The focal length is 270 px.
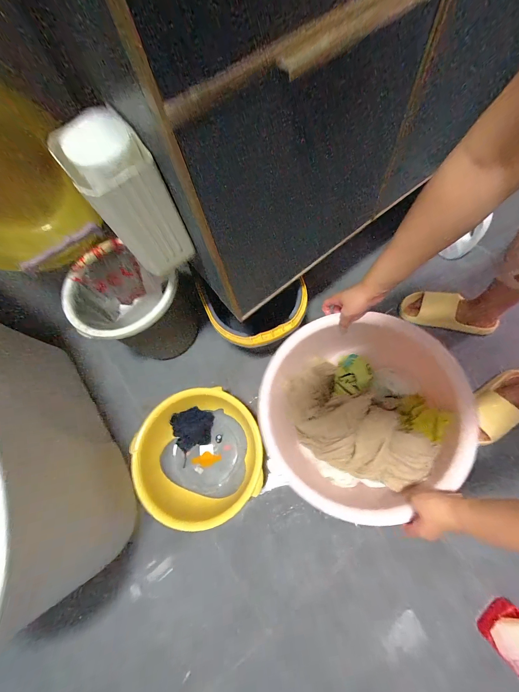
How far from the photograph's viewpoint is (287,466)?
0.577 meters

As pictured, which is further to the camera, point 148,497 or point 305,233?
point 148,497

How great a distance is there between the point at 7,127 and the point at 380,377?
78.4 centimetres

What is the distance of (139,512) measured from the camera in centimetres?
68.8

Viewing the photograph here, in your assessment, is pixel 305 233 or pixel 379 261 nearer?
pixel 379 261

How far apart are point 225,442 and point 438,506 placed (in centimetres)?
48.0

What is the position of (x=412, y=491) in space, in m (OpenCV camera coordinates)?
(0.269, 0.257, 0.474)

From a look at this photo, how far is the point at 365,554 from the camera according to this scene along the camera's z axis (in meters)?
0.585

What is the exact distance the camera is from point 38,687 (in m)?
0.518

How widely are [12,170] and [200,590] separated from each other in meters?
0.898

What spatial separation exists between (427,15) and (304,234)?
28.6 centimetres

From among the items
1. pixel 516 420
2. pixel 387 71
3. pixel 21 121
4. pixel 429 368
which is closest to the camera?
pixel 387 71

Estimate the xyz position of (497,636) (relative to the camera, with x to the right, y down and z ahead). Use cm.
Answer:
(43.8, 53.5, 49.5)

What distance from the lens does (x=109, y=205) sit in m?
0.317

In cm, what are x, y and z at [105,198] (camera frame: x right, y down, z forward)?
(-17.5, -16.9, 30.7)

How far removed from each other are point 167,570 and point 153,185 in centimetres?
74.6

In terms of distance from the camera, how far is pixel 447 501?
14.63 inches

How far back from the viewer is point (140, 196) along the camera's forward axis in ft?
1.077

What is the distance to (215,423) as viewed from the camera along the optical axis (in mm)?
720

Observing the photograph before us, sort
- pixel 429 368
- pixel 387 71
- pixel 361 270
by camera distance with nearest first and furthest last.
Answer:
pixel 387 71 → pixel 429 368 → pixel 361 270

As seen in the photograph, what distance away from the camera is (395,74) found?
0.350 meters

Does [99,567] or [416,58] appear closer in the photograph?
[416,58]

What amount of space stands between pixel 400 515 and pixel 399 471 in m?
0.069
